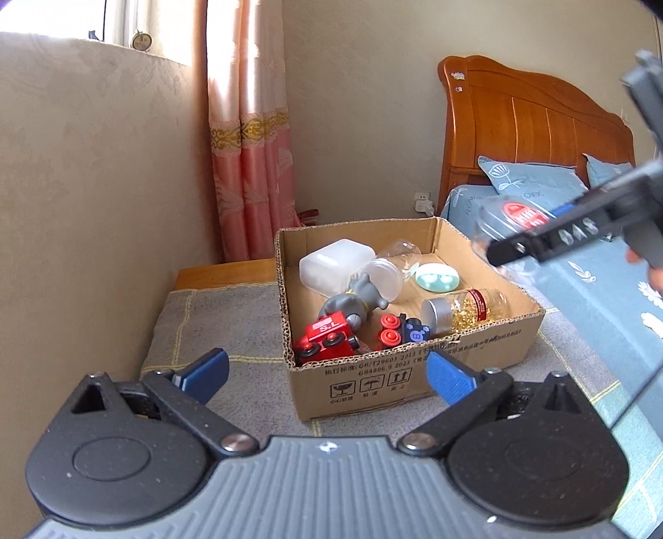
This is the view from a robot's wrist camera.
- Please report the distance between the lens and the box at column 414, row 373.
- 0.243 m
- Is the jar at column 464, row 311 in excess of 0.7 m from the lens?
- nope
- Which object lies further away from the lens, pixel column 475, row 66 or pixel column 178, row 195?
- pixel column 475, row 66
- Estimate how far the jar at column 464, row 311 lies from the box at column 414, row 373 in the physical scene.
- 0.095 m
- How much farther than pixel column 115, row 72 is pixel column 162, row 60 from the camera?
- 0.123 m
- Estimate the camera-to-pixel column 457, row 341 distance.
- 0.229 m
